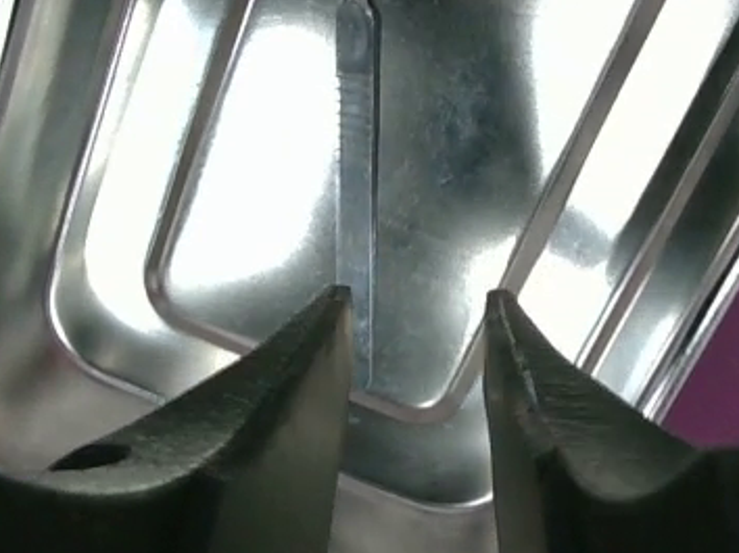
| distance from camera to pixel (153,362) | 9.5 inches |
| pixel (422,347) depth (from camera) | 8.9 inches |
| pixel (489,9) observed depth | 7.4 inches |
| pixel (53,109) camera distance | 8.5 inches |
